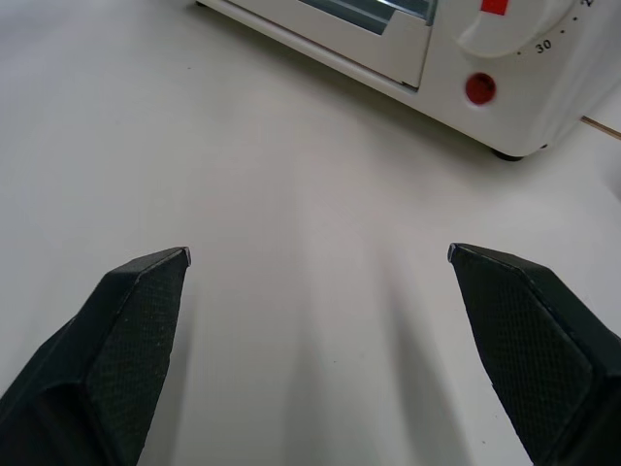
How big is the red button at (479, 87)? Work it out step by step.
Real size ≈ 1.4 cm
Endpoints: (469, 77), (491, 99)
Size in pixels = √((491 − 469)² + (99 − 77)²) = 31 px
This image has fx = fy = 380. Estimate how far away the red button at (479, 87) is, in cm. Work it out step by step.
Depth = focal length × real size / size in pixels = 380 × 1.4 / 31 = 17.2 cm
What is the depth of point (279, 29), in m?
0.23
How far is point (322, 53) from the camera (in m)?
0.22
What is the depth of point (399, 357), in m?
0.14
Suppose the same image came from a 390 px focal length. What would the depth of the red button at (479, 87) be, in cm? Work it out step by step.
Depth = focal length × real size / size in pixels = 390 × 1.4 / 31 = 17.6 cm
